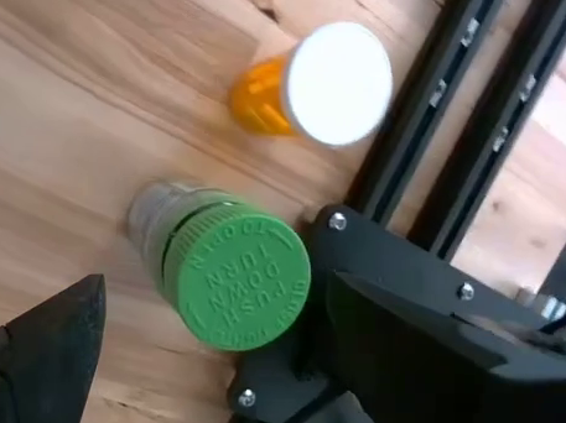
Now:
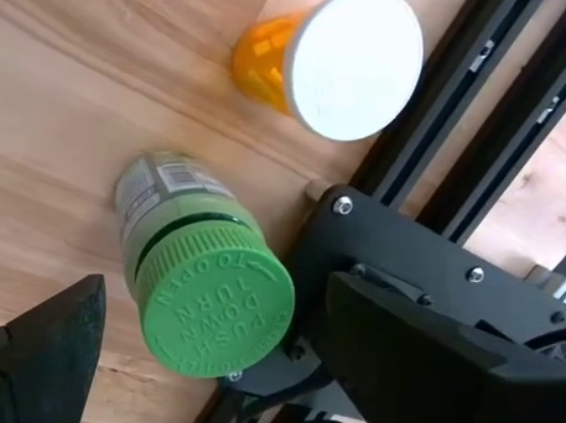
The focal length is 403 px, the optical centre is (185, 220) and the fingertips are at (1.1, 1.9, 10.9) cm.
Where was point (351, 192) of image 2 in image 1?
[343, 209]
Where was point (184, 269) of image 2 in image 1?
[213, 233]
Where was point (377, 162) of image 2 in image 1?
[361, 191]
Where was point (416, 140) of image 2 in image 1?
[394, 165]
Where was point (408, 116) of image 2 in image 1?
[382, 146]
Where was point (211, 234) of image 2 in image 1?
[233, 208]
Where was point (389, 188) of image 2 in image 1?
[375, 211]
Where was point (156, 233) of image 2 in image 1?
[180, 221]
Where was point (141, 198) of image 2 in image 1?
[160, 203]
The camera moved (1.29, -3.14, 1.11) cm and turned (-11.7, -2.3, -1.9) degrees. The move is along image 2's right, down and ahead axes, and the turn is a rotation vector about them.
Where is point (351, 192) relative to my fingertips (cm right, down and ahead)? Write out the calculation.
In image 1: (343, 209)
Lens distortion: small
Without the rotation = (343, 209) rotated by (11.7, 2.3, 1.9) degrees = (368, 130)
Parallax in y = 130 - 192 = -62 px
Pixels from centre = 130 - 220 = -90 px
Depth = (focal length × move down - pixels from centre × move ahead) / parallax = (403 × (-3.14) - (-90) × 1.11) / (-62) = (-1265.42 - (-99.9)) / (-62) = -1165.52 / (-62) = 18.8 cm
Right of the camera = (x - centre x) × depth / focal length = (351 - 185) × 18.8 / 403 = 7.7 cm
Down from the camera = (y - centre y) × depth / focal length = (192 - 220) × 18.8 / 403 = -1.3 cm
Offset = (right, down, depth) - fingertips = (7.7, -1.3, 18.8) - (1.1, 1.9, 10.9) = (6.6, -3.2, 7.9) cm
Would closing now pinch that exact spot? no
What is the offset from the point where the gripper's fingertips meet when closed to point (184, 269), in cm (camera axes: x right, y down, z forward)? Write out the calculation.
In image 1: (213, 233)
Lens distortion: small
Without the rotation = (213, 233) rotated by (11.7, 2.3, 1.9) degrees = (231, 151)
Parallax in y = 151 - 269 = -118 px
Pixels from centre = 151 - 220 = -69 px
Depth = (focal length × move down - pixels from centre × move ahead) / parallax = (403 × (-3.14) - (-69) × 1.11) / (-118) = (-1265.42 - (-76.59)) / (-118) = -1188.83 / (-118) = 10.1 cm
Right of the camera = (x - centre x) × depth / focal length = (184 - 185) × 10.1 / 403 = 0.0 cm
Down from the camera = (y - centre y) × depth / focal length = (269 - 220) × 10.1 / 403 = 1.2 cm
Offset = (right, down, depth) - fingertips = (0.0, 1.2, 10.1) - (1.1, 1.9, 10.9) = (-1.1, -0.7, -0.8) cm
Would closing now pinch that exact spot? yes
